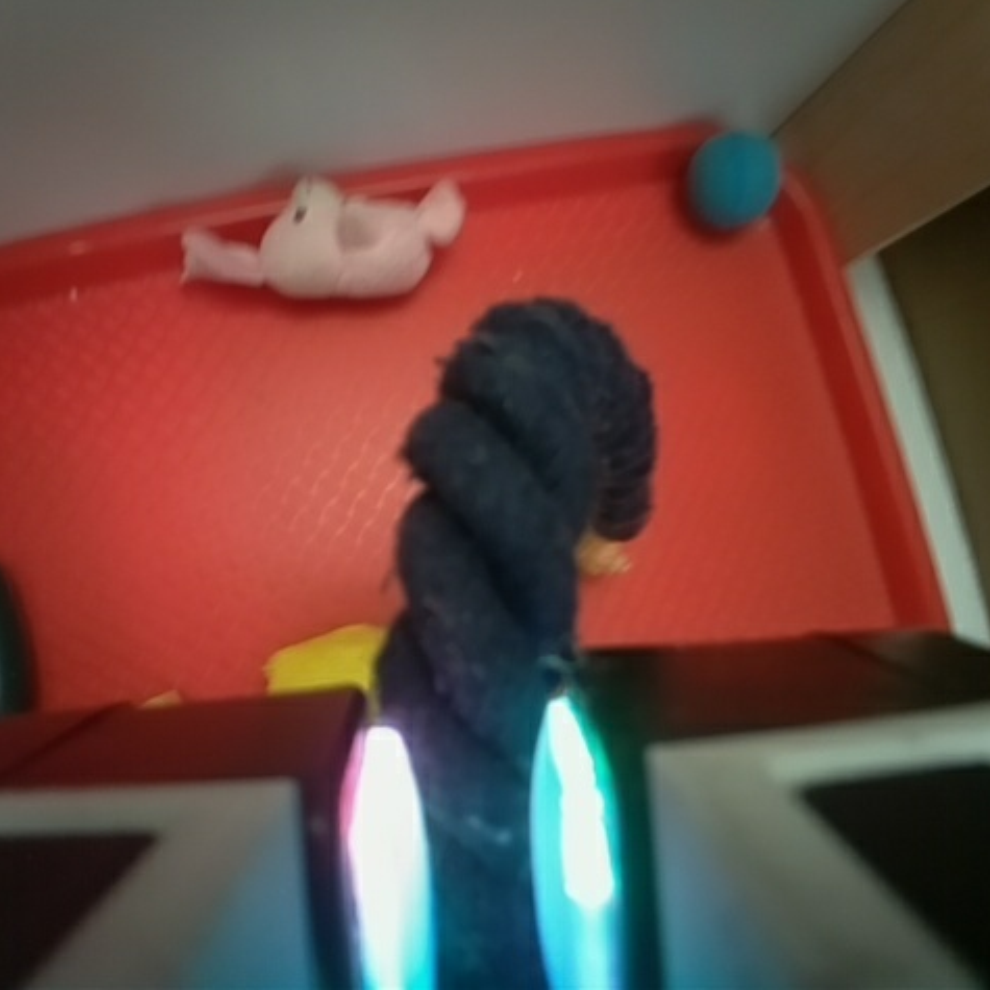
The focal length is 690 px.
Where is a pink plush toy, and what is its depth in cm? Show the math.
Position in the image: (334, 244)
Opposite edges: (184, 237), (455, 237)
Size in pixels = 455 - 184 = 271 px
Real size ≈ 10.0 cm
Distance from the camera = focal length · real size / size in pixels = 690 · 10.0 / 271 = 25.5 cm
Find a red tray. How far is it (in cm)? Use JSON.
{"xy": [167, 453], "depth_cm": 25.5}
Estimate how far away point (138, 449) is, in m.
0.253
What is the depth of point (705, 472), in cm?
29.7
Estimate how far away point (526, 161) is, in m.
0.278
